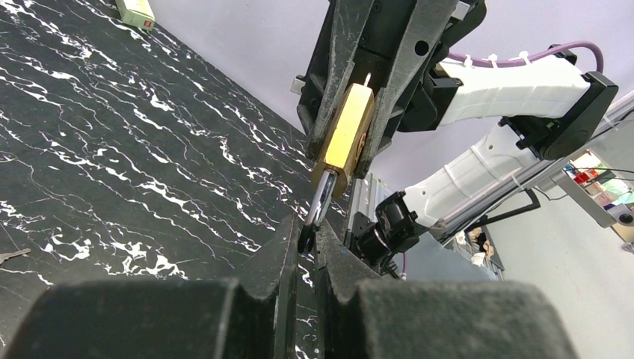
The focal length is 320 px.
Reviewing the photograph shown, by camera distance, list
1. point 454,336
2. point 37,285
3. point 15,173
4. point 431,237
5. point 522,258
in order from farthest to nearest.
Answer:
1. point 522,258
2. point 431,237
3. point 15,173
4. point 37,285
5. point 454,336

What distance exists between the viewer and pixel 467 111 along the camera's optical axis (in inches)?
13.79

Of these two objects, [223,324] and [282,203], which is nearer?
[223,324]

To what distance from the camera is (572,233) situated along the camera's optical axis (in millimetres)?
2486

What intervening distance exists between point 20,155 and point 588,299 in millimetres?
2939

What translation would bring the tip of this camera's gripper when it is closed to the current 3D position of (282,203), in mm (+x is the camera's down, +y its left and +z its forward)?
(20, 51, 445)

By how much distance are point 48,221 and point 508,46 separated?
2.676ft

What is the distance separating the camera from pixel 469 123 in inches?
29.81

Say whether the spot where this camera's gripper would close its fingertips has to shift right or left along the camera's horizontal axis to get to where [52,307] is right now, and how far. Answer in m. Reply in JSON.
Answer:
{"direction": "left", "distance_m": 0.024}

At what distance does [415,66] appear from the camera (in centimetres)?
17.1

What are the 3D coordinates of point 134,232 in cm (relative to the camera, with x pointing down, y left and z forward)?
(6.1, 21.7, 39.4)

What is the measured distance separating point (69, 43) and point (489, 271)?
3.709ft

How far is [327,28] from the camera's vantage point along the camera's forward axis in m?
0.196

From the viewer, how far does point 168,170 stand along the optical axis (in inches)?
19.10

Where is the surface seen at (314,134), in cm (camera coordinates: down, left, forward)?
(-2.2, -0.2, 15.3)

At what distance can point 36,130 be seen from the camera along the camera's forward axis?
401 mm

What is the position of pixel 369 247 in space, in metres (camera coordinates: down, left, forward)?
(0.120, -0.109, 0.604)

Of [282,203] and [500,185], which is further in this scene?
[500,185]

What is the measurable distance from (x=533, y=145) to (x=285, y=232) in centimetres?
44.7

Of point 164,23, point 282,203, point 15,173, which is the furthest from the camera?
point 164,23

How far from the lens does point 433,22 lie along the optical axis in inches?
6.84

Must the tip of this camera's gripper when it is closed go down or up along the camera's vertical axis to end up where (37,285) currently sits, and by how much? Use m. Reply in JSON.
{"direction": "down", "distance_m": 0.080}

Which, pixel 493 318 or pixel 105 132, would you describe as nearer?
pixel 493 318

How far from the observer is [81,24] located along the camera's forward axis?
1.883ft

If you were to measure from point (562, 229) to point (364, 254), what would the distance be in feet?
8.990

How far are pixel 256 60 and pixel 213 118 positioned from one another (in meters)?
0.217

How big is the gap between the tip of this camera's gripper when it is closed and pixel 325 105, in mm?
56
